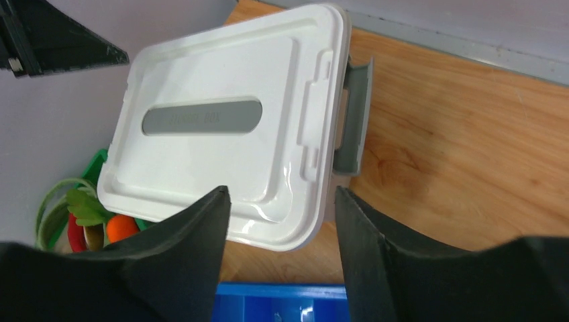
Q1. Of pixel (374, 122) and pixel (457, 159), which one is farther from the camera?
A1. pixel (374, 122)

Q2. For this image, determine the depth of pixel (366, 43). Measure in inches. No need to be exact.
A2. 16 in

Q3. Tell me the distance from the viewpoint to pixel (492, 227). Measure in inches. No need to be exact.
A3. 11 in

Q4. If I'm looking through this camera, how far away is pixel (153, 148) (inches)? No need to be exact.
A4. 12 in

